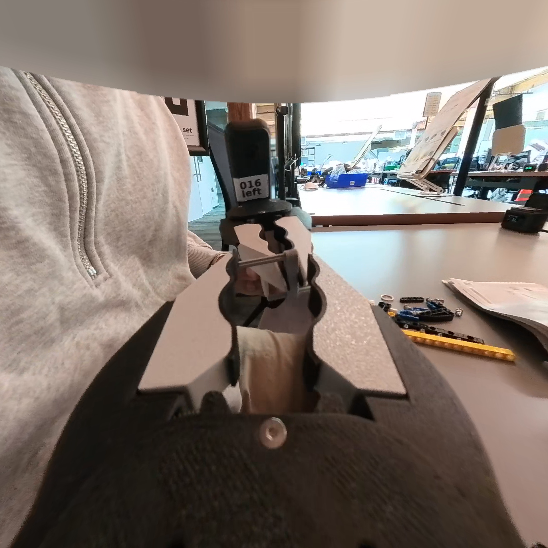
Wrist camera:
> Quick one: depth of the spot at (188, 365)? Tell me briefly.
6.8 centimeters or so.
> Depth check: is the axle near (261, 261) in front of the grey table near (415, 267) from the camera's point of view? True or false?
True.
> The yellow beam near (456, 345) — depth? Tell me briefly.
About 22.6 centimeters.
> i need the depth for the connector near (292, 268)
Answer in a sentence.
I'd estimate 15.3 centimeters.
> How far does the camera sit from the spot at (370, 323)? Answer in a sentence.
I'd say 8.3 centimeters.
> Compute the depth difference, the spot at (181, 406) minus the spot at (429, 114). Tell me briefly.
Close to -369.1 centimeters.
